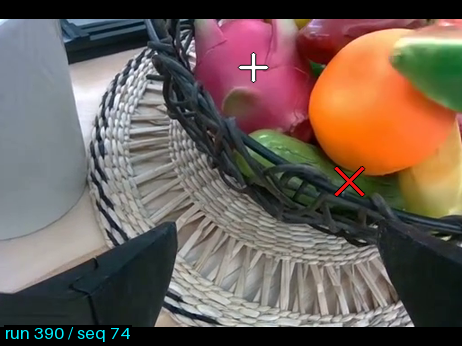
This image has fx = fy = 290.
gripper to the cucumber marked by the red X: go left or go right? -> right
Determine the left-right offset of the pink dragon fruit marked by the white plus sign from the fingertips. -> left 9 millimetres
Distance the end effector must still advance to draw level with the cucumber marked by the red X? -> 62 millimetres
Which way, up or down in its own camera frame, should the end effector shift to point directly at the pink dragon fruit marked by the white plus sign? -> up
